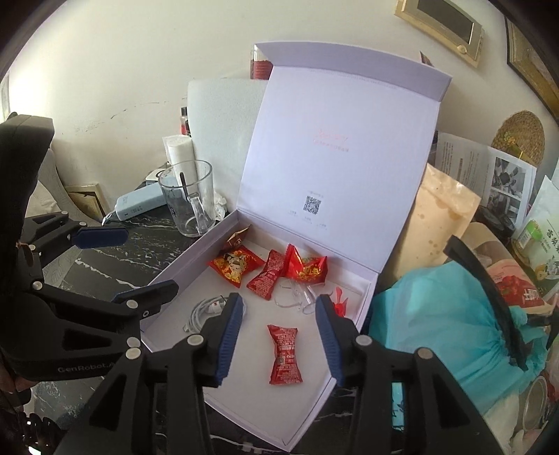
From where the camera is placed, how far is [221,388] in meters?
0.195

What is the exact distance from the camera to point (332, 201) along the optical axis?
0.249 meters

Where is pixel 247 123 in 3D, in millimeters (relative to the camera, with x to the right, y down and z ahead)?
(-45, -172, 275)

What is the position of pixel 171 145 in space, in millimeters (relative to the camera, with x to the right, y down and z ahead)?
(-202, -184, 342)

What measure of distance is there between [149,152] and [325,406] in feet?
2.485

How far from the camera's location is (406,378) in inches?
2.36

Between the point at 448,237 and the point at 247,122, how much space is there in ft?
0.976

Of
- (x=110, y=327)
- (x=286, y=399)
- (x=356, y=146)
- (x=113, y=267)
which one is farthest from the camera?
(x=113, y=267)

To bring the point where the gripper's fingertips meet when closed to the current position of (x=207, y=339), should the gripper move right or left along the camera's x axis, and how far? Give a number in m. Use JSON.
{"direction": "left", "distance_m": 0.030}

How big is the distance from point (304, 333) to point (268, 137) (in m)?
0.256

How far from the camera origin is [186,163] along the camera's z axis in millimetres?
329

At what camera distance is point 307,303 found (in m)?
0.274

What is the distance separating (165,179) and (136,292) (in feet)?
0.824

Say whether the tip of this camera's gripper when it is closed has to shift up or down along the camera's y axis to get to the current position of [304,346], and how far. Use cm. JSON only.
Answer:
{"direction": "down", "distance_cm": 8.7}

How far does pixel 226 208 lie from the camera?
387mm

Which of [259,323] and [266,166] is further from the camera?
[266,166]

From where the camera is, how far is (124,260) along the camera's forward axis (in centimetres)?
31.0

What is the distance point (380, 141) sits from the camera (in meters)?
0.203

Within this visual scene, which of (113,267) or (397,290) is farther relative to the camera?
(113,267)

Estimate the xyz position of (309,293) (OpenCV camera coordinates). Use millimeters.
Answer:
(42, 68, 282)

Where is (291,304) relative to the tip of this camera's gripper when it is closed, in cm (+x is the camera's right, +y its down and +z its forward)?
(1.6, 4.4, 14.5)

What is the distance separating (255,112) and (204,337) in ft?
0.952

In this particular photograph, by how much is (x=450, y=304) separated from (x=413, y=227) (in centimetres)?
11.5

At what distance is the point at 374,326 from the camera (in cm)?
23.2

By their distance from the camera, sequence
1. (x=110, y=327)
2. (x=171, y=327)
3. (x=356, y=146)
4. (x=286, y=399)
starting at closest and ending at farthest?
(x=110, y=327) → (x=286, y=399) → (x=356, y=146) → (x=171, y=327)

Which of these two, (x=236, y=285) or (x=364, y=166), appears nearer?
(x=364, y=166)

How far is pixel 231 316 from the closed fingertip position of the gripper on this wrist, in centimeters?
4.1
